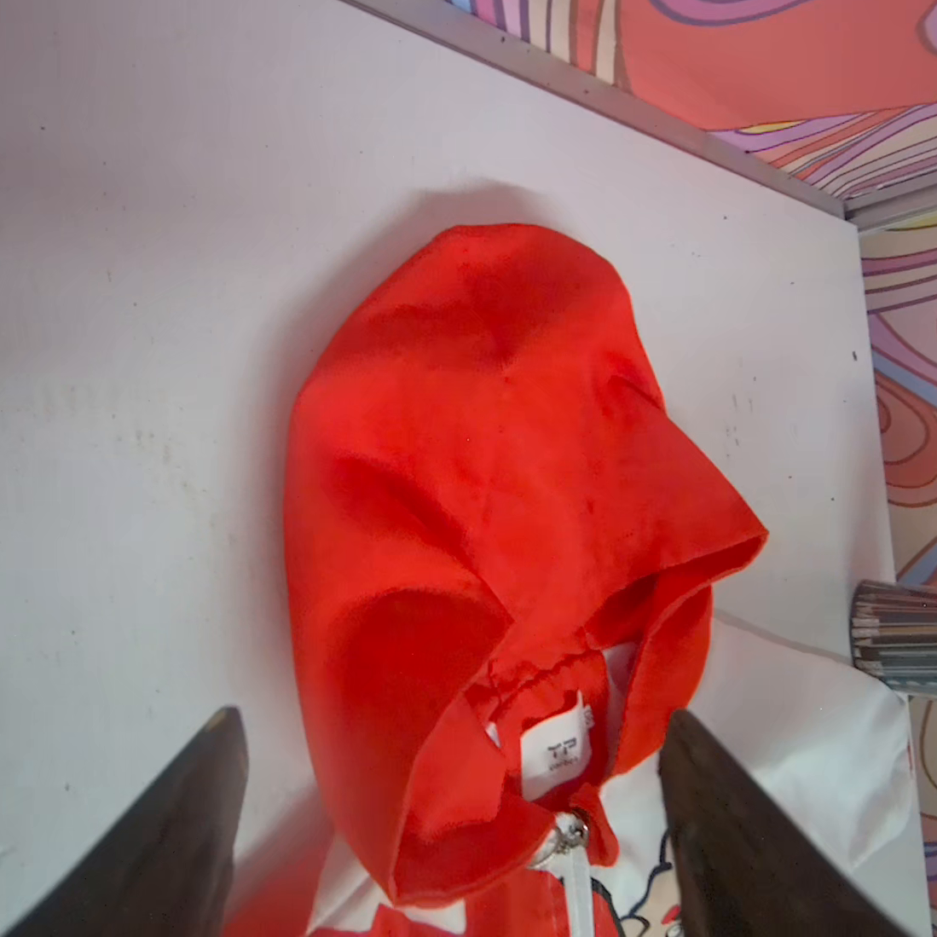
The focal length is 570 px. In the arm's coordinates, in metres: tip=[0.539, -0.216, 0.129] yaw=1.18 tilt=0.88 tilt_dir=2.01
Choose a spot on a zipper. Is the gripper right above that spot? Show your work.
Zipper: pixel (564, 857)
Where the gripper would land: (223, 630)
Error right in the image ~ 0.144 m
Error up in the image ~ -0.105 m
Image right, in the arm's axes = (cos(yaw), sin(yaw)) = (cos(1.18), sin(1.18)) = (0.381, 0.925)
Image up, in the arm's axes = (-sin(yaw), cos(yaw)) = (-0.925, 0.381)
Move = error right * image right + error up * image up = 0.144 * (0.381, 0.925) + (-0.105) * (-0.925, 0.381) = (0.152, 0.093) m
Target = tip + move = (0.539, -0.216) + (0.152, 0.093) = (0.691, -0.123) m
Distance to move = sqrt(0.152**2 + 0.093**2) = 0.178 m
Lined up (within 0.02 m)? 0.178 >= 0.02, so no
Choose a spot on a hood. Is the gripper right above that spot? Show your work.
Hood: pixel (513, 526)
Where the gripper would land: (223, 630)
Error right in the image ~ 0.101 m
Error up in the image ~ 0.029 m
Image right, in the arm's axes = (cos(yaw), sin(yaw)) = (cos(1.18), sin(1.18)) = (0.381, 0.925)
Image up, in the arm's axes = (-sin(yaw), cos(yaw)) = (-0.925, 0.381)
Move = error right * image right + error up * image up = 0.101 * (0.381, 0.925) + 0.029 * (-0.925, 0.381) = (0.012, 0.104) m
Target = tip + move = (0.539, -0.216) + (0.012, 0.104) = (0.551, -0.112) m
Distance to move = sqrt(0.012**2 + 0.104**2) = 0.105 m
Lined up (within 0.02 m)? 0.105 >= 0.02, so no
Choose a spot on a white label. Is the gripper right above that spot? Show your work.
White label: pixel (558, 739)
Where the gripper would land: (223, 630)
Error right in the image ~ 0.144 m
Error up in the image ~ -0.061 m
Image right, in the arm's axes = (cos(yaw), sin(yaw)) = (cos(1.18), sin(1.18)) = (0.381, 0.925)
Image up, in the arm's axes = (-sin(yaw), cos(yaw)) = (-0.925, 0.381)
Move = error right * image right + error up * image up = 0.144 * (0.381, 0.925) + (-0.061) * (-0.925, 0.381) = (0.111, 0.110) m
Target = tip + move = (0.539, -0.216) + (0.111, 0.110) = (0.650, -0.106) m
Distance to move = sqrt(0.111**2 + 0.110**2) = 0.156 m
Lined up (within 0.02 m)? 0.156 >= 0.02, so no
